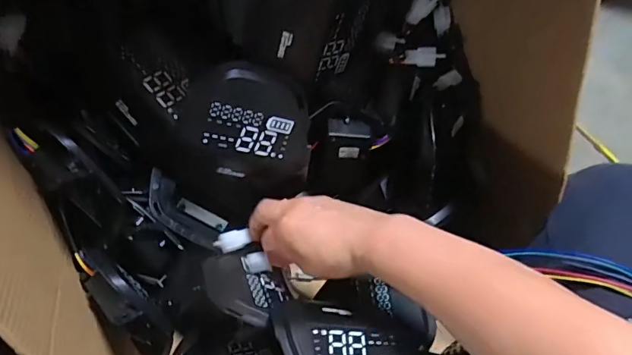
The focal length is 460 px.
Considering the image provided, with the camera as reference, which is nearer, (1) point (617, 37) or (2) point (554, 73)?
(2) point (554, 73)

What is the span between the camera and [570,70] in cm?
34.3

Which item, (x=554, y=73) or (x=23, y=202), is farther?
(x=23, y=202)

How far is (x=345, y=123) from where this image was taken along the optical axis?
18.69 inches

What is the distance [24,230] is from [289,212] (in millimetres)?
228

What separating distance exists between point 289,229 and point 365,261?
0.072 meters

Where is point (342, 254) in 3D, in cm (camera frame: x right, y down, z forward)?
(2.2, 6.2, 37.4)

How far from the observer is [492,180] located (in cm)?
48.3

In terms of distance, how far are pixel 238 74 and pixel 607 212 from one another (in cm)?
32.5

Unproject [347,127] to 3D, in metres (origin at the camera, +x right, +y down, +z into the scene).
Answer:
(0.032, -0.052, 0.478)

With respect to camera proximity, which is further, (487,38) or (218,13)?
(487,38)

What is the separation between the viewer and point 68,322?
0.407 m

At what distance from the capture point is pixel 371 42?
468 mm

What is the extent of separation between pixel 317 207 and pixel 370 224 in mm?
57

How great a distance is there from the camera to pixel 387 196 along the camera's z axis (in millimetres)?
513

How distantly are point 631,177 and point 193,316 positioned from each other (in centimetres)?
41.2

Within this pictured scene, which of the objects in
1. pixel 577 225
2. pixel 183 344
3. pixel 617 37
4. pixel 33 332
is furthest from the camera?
pixel 617 37

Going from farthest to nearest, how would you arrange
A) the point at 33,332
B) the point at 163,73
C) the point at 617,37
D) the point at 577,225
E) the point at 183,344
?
the point at 617,37
the point at 183,344
the point at 163,73
the point at 577,225
the point at 33,332

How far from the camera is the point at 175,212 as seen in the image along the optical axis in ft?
1.541

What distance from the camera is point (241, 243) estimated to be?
46.7 centimetres

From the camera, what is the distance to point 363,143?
1.588 ft

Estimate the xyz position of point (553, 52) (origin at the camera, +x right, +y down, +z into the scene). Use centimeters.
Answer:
(18.2, -9.6, 35.6)

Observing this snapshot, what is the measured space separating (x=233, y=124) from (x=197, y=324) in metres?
0.209
